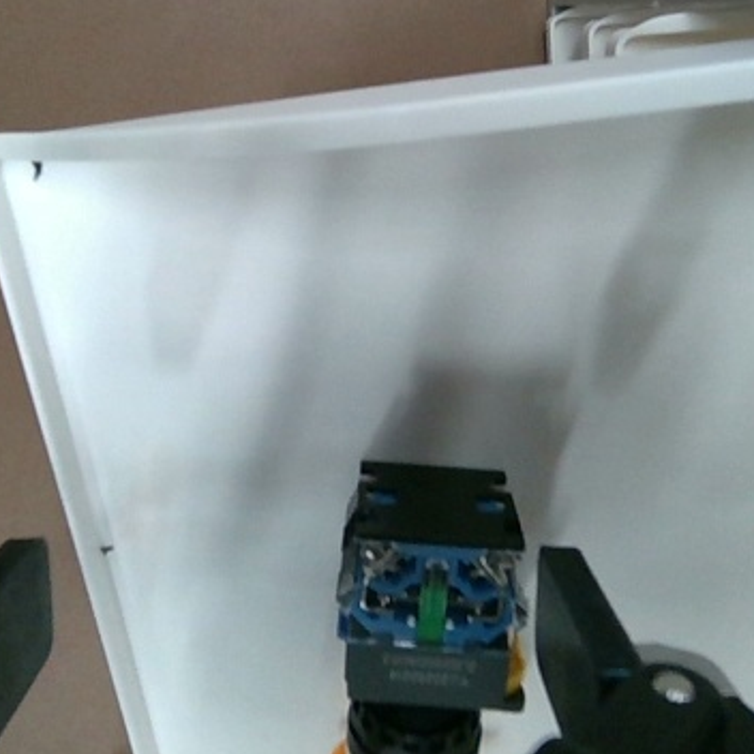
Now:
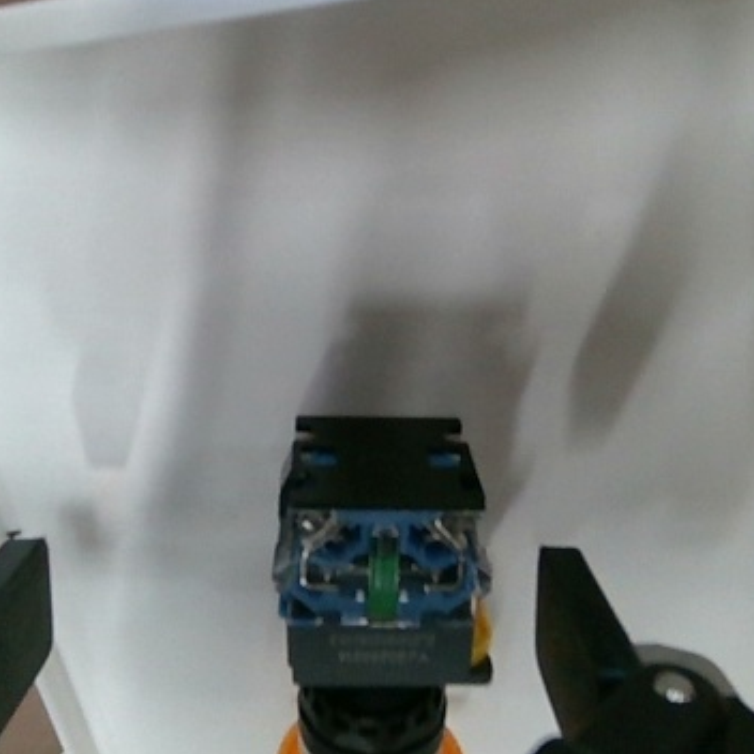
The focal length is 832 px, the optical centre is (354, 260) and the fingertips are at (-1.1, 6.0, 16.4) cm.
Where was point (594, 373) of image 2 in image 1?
[629, 440]
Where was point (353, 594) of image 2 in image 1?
[405, 619]
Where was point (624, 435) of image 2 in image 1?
[653, 487]
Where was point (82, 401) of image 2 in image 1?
[182, 435]
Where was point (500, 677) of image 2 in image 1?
[530, 706]
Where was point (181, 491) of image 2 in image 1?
[258, 519]
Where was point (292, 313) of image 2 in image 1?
[364, 373]
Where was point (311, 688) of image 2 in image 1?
[362, 703]
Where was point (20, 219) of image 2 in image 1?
[146, 278]
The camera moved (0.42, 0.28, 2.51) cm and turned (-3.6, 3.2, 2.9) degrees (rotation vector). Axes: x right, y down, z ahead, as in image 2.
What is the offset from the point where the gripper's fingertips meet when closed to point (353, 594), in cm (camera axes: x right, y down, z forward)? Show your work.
In image 1: (405, 619)
Lens distortion: small
Corrected for the turn = (405, 619) rotated by (3.6, -3.2, -2.9) degrees = (374, 556)
Parallax in y = 556 - 594 = -38 px
Pixels from centre = 556 - 260 = 296 px
Depth = (focal length * move down - pixels from centre * move ahead) / parallax = (832 * 0.28 - 296 * 2.51) / (-38) = (232.96 - 742.96) / (-38) = -510 / (-38) = 13.4 cm
Right of the camera = (x - centre x) * depth / focal length = (353 - 354) * 13.4 / 832 = 0.0 cm
Down from the camera = (y - centre y) * depth / focal length = (594 - 260) * 13.4 / 832 = 5.4 cm
Offset = (right, down, depth) - fingertips = (0.0, 5.4, 13.4) - (-1.1, 6.0, 16.4) = (1.1, -0.6, -3.0) cm
Between the fingers? maybe
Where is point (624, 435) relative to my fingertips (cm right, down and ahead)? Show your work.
In image 1: (653, 487)
Lens distortion: small, but there's too little parallax to triangulate reliably
Depth: about 16.2 cm
Right of the camera = (x - centre x) * depth / focal length = (624 - 354) * 16.2 / 832 = 5.3 cm
Down from the camera = (y - centre y) * depth / focal length = (435 - 260) * 16.2 / 832 = 3.4 cm
Offset = (right, down, depth) - fingertips = (5.3, 3.4, 16.2) - (-1.1, 6.0, 16.4) = (6.4, -2.6, -0.2) cm
Between the fingers? no
